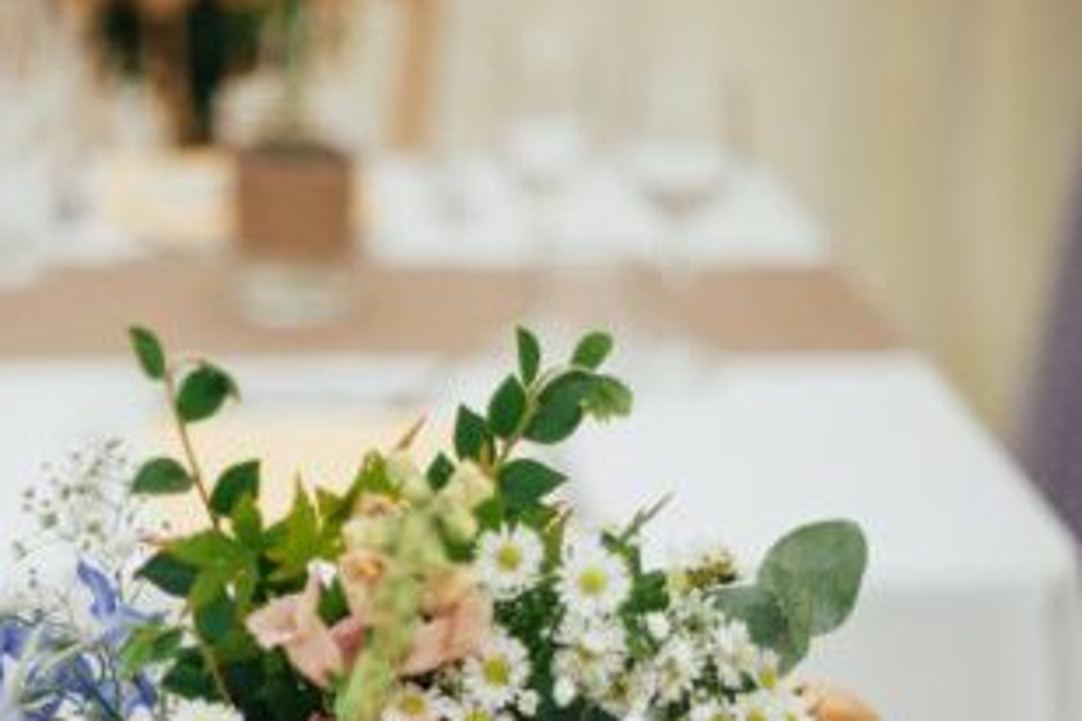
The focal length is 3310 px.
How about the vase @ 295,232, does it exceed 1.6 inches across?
yes
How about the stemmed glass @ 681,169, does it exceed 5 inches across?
no
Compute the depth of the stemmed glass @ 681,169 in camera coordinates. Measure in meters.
2.017 meters
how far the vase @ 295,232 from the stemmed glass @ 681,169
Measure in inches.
10.3 inches
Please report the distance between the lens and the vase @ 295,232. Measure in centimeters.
212.2 centimeters
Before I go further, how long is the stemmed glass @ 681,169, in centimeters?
16.9 centimeters
